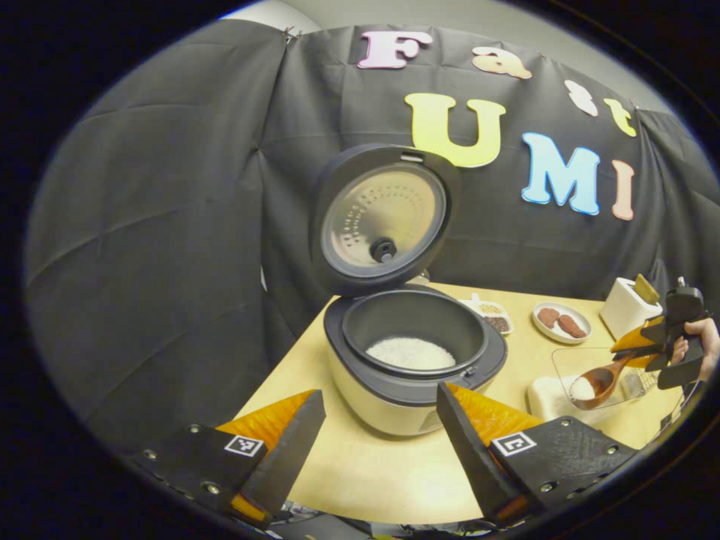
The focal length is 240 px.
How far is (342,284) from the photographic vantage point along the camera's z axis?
37.4 cm

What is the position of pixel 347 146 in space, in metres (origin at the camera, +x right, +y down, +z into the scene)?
(-0.052, -0.478, 0.718)

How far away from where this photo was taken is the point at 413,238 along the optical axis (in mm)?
400

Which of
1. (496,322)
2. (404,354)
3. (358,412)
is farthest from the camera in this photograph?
(496,322)

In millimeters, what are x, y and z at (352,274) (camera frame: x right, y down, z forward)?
(-12, 7, 379)

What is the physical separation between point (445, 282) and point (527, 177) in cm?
53.8

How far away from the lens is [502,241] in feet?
2.367

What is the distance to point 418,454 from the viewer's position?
0.245m

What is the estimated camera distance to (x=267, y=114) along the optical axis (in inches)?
26.98

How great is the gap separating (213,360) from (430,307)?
0.708 meters

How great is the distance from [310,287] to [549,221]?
94.8cm

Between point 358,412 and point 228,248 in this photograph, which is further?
point 228,248

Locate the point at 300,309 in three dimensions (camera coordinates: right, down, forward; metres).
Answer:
(-0.248, 0.182, 0.954)

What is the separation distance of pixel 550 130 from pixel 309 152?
893mm

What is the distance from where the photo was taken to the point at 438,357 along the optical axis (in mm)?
383

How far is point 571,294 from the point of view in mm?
705

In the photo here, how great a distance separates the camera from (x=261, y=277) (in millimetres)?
925

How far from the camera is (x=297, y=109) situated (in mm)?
662

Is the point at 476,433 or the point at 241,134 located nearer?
the point at 476,433

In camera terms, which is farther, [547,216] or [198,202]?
[547,216]

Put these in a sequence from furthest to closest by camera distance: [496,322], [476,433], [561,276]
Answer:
[561,276] → [496,322] → [476,433]

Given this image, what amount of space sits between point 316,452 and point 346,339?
0.714ft

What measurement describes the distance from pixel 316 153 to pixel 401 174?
22.37 inches
